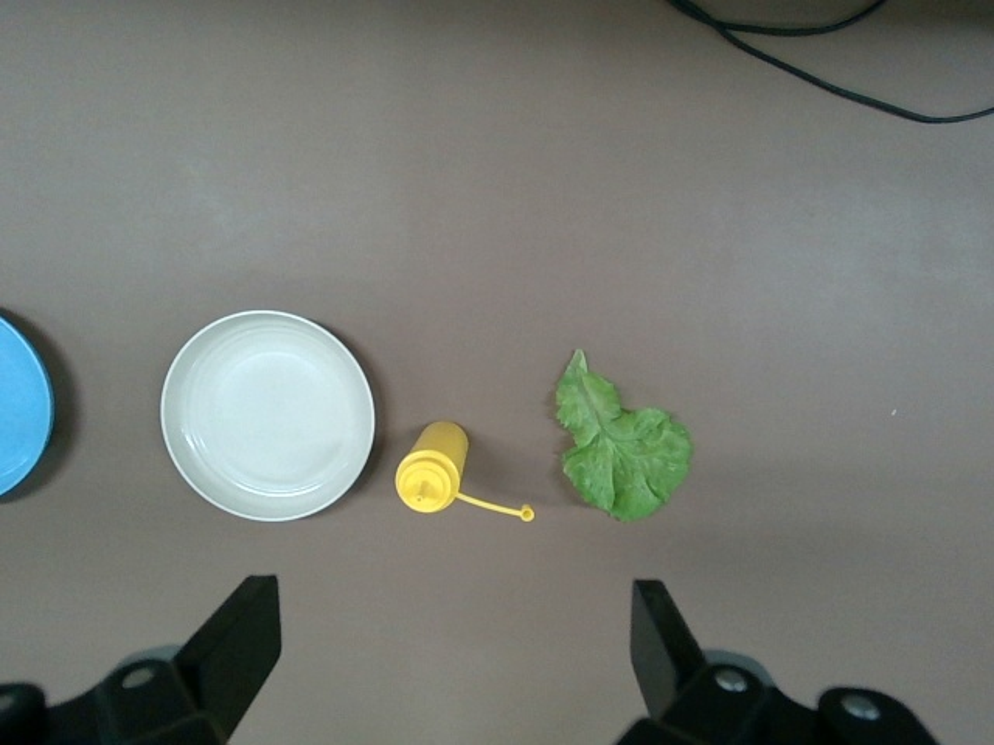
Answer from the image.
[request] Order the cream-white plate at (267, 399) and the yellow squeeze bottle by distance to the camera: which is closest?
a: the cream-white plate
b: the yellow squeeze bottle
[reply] b
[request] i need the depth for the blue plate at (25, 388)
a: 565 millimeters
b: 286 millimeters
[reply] a
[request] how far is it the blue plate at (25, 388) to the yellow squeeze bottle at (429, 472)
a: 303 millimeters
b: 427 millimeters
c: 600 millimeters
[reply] b
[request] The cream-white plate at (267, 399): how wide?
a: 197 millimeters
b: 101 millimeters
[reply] a
